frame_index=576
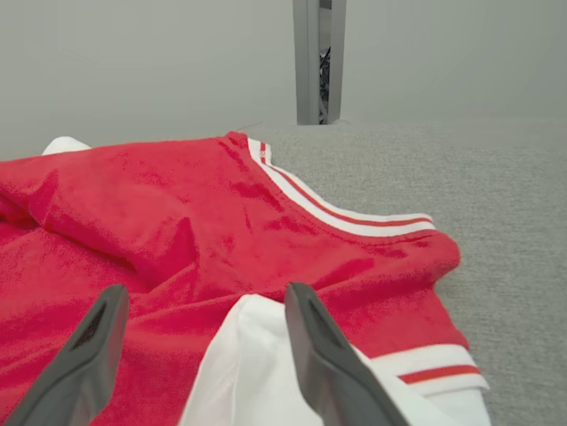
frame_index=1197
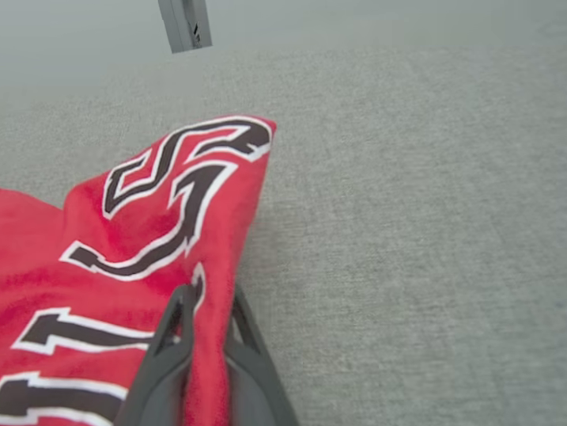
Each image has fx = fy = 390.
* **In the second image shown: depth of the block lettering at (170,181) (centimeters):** 11
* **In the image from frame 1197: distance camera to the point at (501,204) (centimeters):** 17
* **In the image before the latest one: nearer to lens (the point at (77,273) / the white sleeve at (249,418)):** white sleeve at (249,418)
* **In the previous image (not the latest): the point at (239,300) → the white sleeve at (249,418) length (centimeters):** 5
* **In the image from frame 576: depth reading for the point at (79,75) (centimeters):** 62
